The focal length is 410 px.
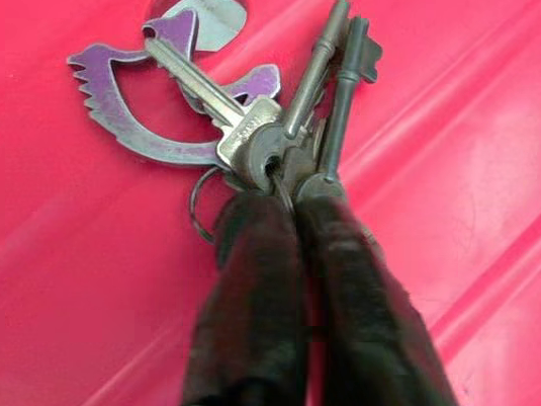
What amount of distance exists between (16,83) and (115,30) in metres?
0.033

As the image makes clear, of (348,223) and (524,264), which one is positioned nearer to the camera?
(348,223)

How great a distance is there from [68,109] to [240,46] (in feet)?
0.178

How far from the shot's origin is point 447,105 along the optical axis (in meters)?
0.126

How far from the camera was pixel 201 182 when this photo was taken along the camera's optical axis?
0.370ft

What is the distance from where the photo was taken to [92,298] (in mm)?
109

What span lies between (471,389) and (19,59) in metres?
0.161

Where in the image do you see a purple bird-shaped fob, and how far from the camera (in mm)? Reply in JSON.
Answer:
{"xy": [133, 105], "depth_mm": 117}

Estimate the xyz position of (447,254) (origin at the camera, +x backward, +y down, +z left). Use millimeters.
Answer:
(-119, 15, -51)

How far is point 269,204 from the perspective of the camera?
0.084 m

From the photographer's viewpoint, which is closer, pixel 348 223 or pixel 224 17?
pixel 348 223

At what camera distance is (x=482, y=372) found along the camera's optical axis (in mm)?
114

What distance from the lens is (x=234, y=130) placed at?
107 millimetres

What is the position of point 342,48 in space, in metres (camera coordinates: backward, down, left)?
(-0.117, -0.045, -0.021)

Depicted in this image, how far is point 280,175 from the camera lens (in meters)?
0.102

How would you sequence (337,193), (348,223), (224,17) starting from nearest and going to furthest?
(348,223)
(337,193)
(224,17)

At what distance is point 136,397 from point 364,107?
0.104 metres

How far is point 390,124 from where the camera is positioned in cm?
12.3
